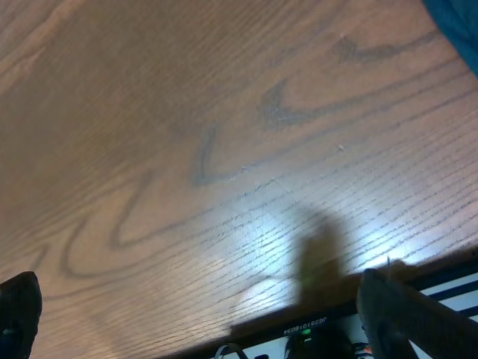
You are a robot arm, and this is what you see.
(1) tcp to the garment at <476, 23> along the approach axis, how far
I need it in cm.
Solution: 17.1 centimeters
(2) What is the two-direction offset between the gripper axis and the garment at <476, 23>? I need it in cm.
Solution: 18.9 centimeters right and 7.6 centimeters up
